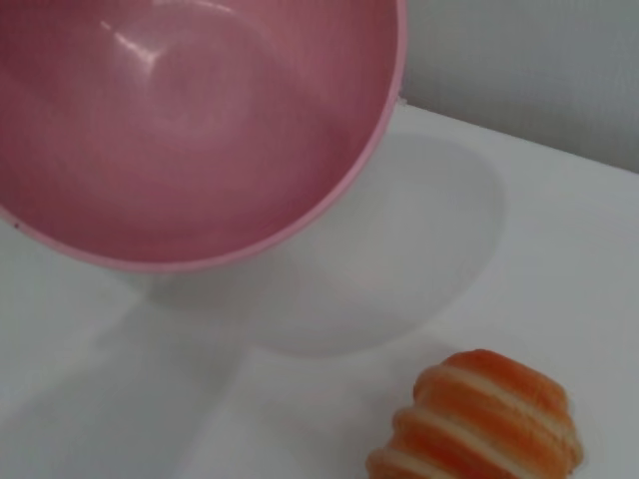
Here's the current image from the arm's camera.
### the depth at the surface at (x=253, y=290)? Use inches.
12 in

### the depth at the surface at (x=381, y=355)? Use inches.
11 in

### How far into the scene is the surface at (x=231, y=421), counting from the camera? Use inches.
11 in

